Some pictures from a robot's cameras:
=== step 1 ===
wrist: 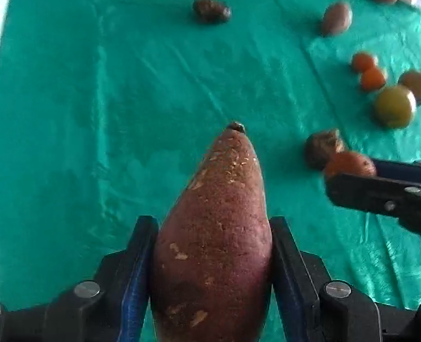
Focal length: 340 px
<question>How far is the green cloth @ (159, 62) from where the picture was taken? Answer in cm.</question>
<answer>~30.4cm.</answer>
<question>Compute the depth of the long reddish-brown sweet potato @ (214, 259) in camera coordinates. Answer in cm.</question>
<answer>~8.8cm.</answer>
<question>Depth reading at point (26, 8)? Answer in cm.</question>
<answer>~29.6cm.</answer>
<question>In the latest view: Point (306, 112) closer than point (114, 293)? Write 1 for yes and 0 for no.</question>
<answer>0</answer>
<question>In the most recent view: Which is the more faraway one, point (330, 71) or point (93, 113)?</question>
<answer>Point (330, 71).</answer>
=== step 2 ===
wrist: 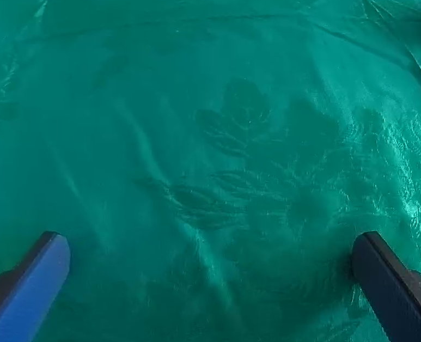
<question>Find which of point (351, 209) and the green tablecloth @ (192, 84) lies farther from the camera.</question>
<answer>The green tablecloth @ (192, 84).</answer>
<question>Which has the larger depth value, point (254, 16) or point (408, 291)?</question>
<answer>Point (254, 16).</answer>
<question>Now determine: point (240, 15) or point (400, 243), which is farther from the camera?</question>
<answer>Point (240, 15).</answer>
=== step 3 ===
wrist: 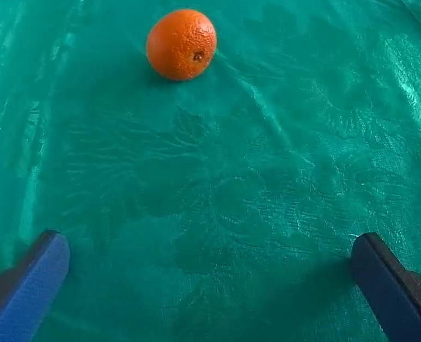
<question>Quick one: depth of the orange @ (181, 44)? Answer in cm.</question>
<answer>~13.5cm.</answer>
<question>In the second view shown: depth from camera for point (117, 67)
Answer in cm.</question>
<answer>~16.3cm.</answer>
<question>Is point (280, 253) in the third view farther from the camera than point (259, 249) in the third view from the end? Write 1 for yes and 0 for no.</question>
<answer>1</answer>
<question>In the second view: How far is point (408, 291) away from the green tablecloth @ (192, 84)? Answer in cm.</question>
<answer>~12.6cm.</answer>
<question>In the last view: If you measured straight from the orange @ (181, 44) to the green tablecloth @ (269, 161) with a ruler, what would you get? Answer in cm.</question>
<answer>~6.1cm.</answer>
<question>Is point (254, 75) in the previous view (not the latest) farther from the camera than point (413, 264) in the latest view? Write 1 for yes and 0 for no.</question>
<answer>1</answer>
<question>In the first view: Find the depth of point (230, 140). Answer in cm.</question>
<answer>~12.4cm.</answer>
